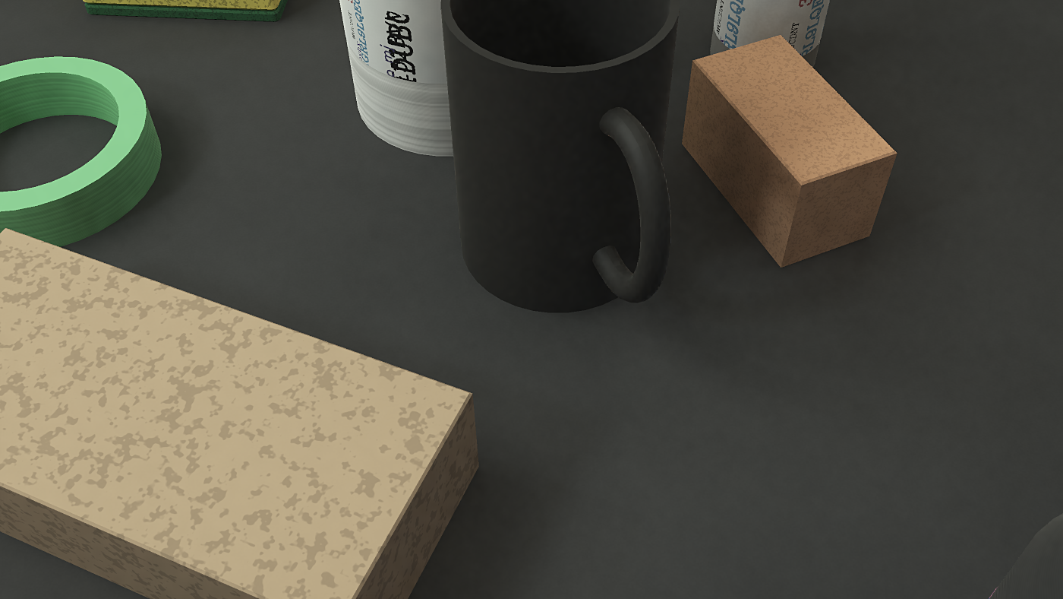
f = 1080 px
- Find out if the point at (397, 584) is farther than 0.81 m from the camera
Answer yes or no.
- No.
- Work out whether the box at (785, 149) or the mug at (561, 146) is the more distant one.
- The box.
- How far does the point at (7, 23) sit from the point at (161, 487)? Round it.
- 0.33 m.
- How much farther from the camera is the point at (7, 23) than the point at (161, 487)? Round it.
- 0.23 m.
- Need depth of the point at (600, 28) from the camera. Round it.
- 0.40 m.
- I'd like to know which is nearer the camera: the point at (966, 507) or the point at (235, 99).
- The point at (966, 507).
